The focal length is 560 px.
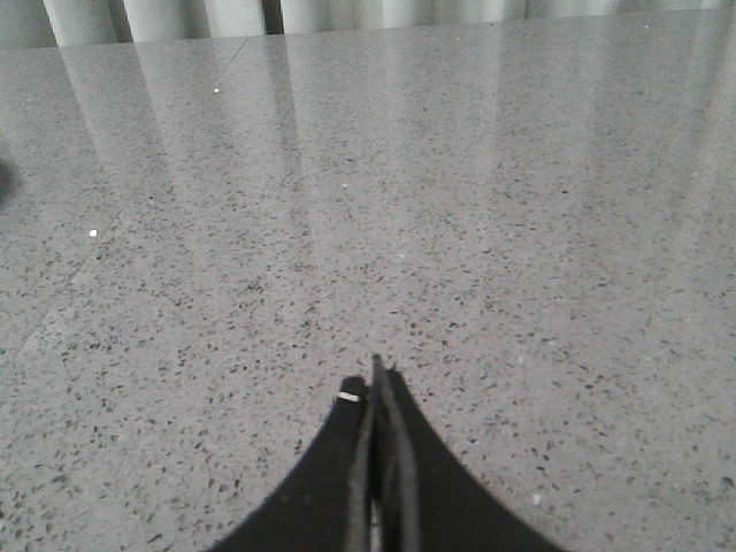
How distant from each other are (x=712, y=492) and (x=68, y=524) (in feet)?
0.572

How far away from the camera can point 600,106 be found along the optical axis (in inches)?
15.70

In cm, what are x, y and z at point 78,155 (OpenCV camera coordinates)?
(-18.8, -7.0, 37.6)

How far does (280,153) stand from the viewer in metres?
0.363

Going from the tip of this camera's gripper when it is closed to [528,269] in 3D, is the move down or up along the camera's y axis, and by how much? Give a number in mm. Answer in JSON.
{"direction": "up", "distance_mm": 29}

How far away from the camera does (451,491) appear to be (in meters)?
0.072

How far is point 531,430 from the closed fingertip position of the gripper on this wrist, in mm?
76

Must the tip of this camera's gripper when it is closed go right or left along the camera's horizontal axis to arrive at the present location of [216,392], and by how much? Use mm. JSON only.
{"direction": "left", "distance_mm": 53}

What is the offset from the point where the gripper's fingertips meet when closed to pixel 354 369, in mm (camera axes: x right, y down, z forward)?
(-6, 6, 82)

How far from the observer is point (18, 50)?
0.658 metres

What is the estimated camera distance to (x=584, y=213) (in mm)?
278

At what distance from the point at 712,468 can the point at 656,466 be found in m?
0.015

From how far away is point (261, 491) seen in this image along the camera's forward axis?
160 millimetres

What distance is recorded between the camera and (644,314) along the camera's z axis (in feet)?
0.700

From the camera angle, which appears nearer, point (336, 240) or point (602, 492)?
point (602, 492)

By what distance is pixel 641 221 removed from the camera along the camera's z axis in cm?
26.9

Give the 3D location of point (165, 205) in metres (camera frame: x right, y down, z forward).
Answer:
(-0.108, -0.031, 0.309)

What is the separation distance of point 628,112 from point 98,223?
13.33 inches

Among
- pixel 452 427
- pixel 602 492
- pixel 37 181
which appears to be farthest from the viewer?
pixel 37 181

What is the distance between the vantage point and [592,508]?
151 mm

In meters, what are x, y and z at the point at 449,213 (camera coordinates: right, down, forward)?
(0.043, -0.025, 0.285)

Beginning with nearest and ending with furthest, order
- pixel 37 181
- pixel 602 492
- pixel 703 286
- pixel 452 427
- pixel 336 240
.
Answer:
pixel 602 492
pixel 452 427
pixel 703 286
pixel 336 240
pixel 37 181

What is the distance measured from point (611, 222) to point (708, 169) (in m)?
0.086

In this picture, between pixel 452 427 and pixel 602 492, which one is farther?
pixel 452 427

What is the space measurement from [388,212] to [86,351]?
0.151 meters

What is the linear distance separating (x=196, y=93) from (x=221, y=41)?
0.624 ft

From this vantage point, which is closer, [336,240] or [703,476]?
[703,476]
